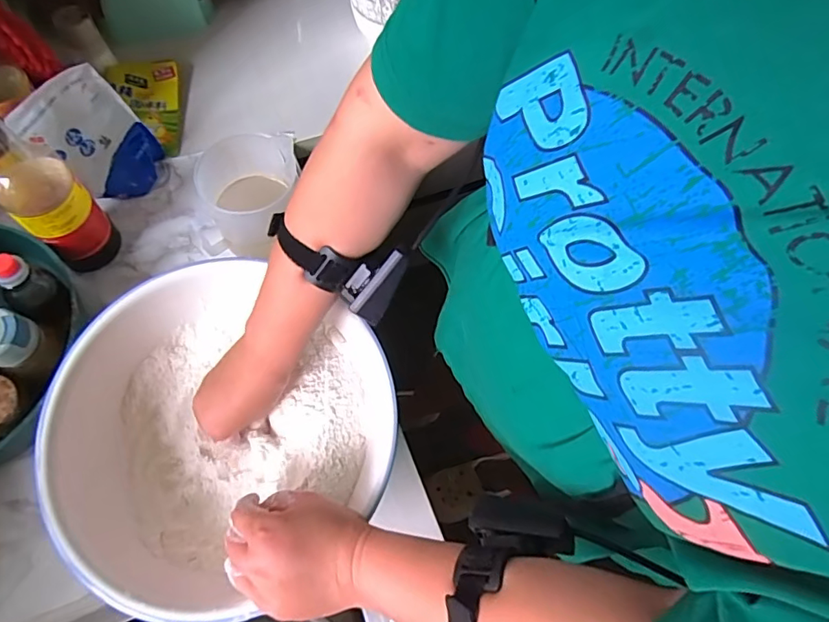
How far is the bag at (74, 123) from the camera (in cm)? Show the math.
Endpoints: (42, 84), (144, 196)
Actual size ~ 18.9 cm
Apparent size = sqrt((144 - 42)**2 + (196 - 84)**2) = 151 px
Focal length ~ 510 px
Depth = focal length * actual size / apparent size = 510 * 18.9 / 151 = 63.8 cm
